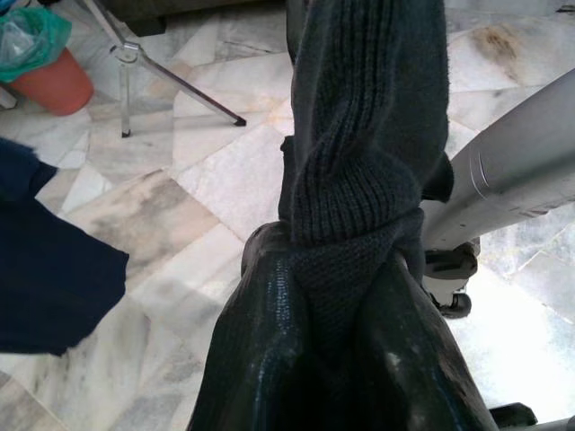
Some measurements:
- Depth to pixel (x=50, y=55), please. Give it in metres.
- 1.104 metres
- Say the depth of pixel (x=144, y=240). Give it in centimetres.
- 102.1 centimetres
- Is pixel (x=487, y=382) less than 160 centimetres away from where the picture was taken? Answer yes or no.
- yes
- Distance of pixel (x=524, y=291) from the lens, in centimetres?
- 78.8 centimetres
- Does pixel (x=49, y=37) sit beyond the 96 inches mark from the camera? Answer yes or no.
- no
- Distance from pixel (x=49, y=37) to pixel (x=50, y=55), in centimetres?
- 5.4 centimetres
